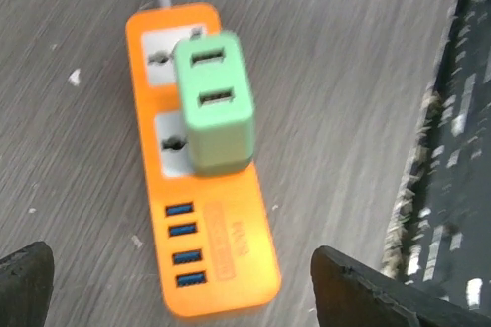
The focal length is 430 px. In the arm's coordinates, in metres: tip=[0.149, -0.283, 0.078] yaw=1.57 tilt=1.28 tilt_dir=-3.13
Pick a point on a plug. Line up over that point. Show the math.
Plug: at (215, 101)
Where the gripper would land: (184, 276)
Gap right in the picture ≈ 0.013 m
Gap up in the picture ≈ 0.051 m
Picture right, in the arm's axes = (cos(yaw), sin(yaw)) = (cos(1.57), sin(1.57)) = (0.001, 1.000)
Picture up, in the arm's axes = (-sin(yaw), cos(yaw)) = (-1.000, 0.001)
Move = gap right · picture right + gap up · picture up = 0.013 · (0.001, 1.000) + 0.051 · (-1.000, 0.001) = (-0.051, 0.013) m
New position = tip + move = (0.149, -0.283) + (-0.051, 0.013) = (0.098, -0.270) m
Length of the move = √((-0.051)² + 0.013²) = 0.053 m
Lined up already (within 0.02 m)? 0.053 ≥ 0.02, so no
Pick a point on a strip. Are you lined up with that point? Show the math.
Strip: at (211, 223)
Where the gripper would land: (184, 276)
Gap right in the picture ≈ 0.011 m
Gap up in the picture ≈ 0.022 m
Picture right, in the arm's axes = (cos(yaw), sin(yaw)) = (cos(1.57), sin(1.57)) = (0.001, 1.000)
Picture up, in the arm's axes = (-sin(yaw), cos(yaw)) = (-1.000, 0.001)
Move = gap right · picture right + gap up · picture up = 0.011 · (0.001, 1.000) + 0.022 · (-1.000, 0.001) = (-0.022, 0.011) m
New position = tip + move = (0.149, -0.283) + (-0.022, 0.011) = (0.127, -0.272) m
Length of the move = √((-0.022)² + 0.011²) = 0.025 m
Lined up (within 0.02 m)? 0.025 ≥ 0.02, so no
